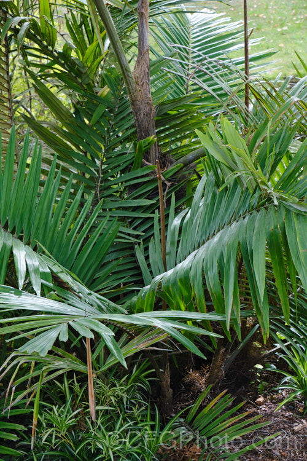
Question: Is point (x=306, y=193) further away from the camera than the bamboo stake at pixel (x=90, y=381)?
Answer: Yes

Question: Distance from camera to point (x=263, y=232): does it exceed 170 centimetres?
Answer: Yes

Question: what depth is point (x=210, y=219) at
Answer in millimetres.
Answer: 3937 millimetres

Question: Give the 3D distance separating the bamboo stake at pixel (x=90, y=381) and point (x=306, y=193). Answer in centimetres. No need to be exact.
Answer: 158 centimetres

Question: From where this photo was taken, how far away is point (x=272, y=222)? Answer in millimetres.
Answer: 3356 millimetres

